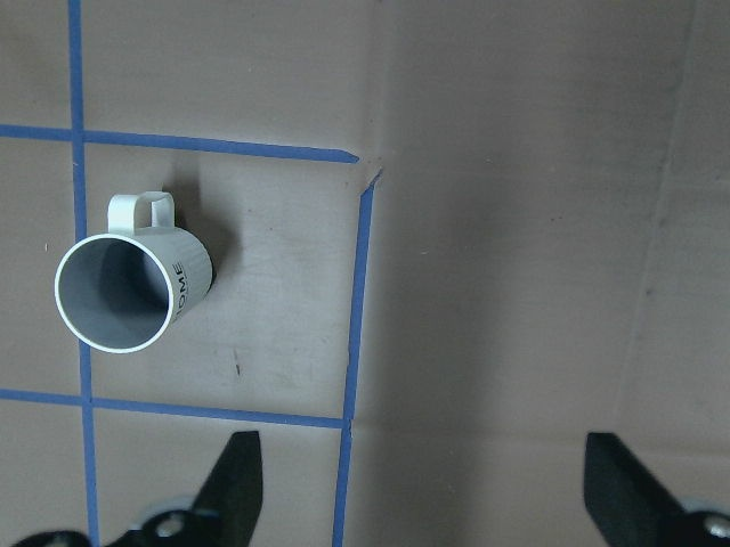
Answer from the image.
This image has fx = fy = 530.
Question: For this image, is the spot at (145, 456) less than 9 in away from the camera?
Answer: no

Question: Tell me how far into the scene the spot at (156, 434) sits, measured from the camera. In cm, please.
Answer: 49.0 cm

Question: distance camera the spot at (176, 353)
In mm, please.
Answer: 472 mm

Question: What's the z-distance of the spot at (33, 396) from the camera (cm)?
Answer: 48.4 cm

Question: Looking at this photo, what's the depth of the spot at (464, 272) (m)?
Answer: 0.448 m

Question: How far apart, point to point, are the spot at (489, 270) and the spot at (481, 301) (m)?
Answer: 0.027 m

